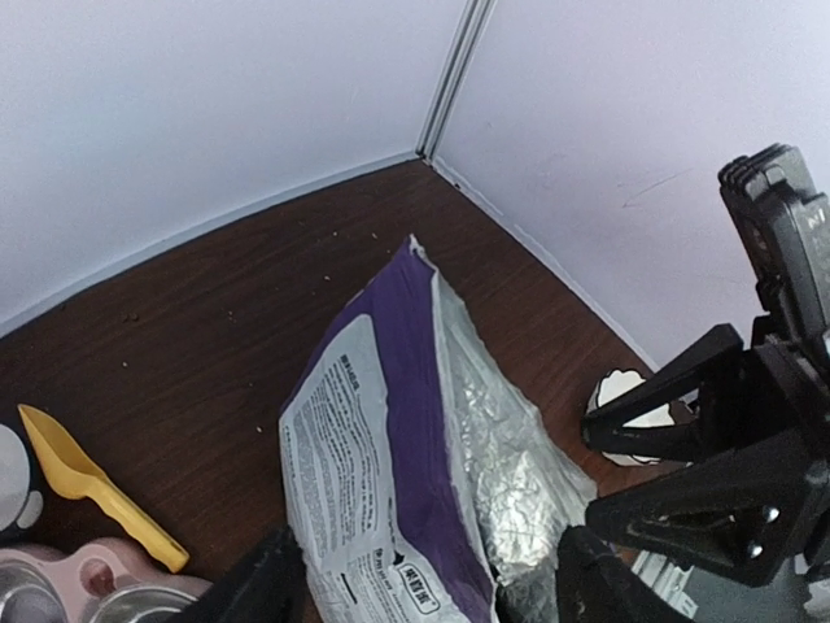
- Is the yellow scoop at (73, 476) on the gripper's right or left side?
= left
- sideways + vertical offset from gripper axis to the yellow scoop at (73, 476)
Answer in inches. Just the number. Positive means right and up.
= -12.7, -6.2
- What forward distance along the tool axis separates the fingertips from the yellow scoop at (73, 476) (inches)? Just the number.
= 5.6
